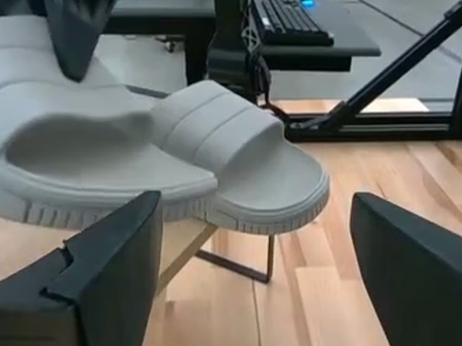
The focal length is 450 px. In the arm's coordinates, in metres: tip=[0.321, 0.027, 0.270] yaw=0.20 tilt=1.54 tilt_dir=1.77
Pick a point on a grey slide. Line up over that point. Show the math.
Grey slide: at (46, 146)
Spot straight below the gripper: below the picture
Error right in the picture ≈ -0.089 m
Error up in the picture ≈ 0.093 m
Picture right, in the arm's axes = (cos(yaw), sin(yaw)) = (cos(0.20), sin(0.20)) = (0.980, 0.199)
Picture up, in the arm's axes = (-sin(yaw), cos(yaw)) = (-0.199, 0.980)
Move = error right × picture right + error up × picture up = -0.089 × (0.980, 0.199) + 0.093 × (-0.199, 0.980) = (-0.106, 0.073) m
New position = tip + move = (0.321, 0.027) + (-0.106, 0.073) = (0.215, 0.100) m
Length of the move = √((-0.106)² + 0.073²) = 0.129 m
Lined up before the move (within 0.02 m)? 0.129 ≥ 0.02, so no
